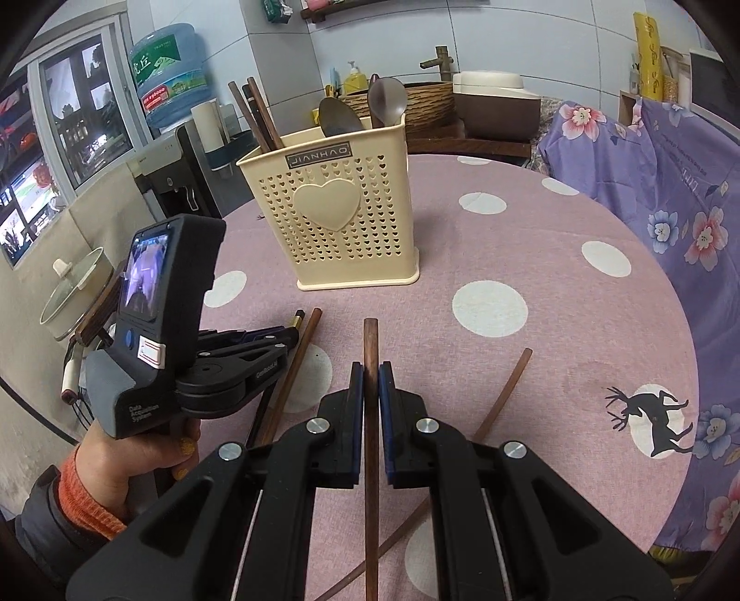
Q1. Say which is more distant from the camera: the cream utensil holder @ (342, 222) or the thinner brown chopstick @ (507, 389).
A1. the cream utensil holder

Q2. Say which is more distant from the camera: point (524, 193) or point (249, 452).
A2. point (524, 193)

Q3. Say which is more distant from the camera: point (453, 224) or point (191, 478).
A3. point (453, 224)

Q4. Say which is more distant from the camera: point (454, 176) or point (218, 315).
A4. point (454, 176)

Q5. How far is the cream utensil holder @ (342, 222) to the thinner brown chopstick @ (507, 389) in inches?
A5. It's about 7.5 inches.

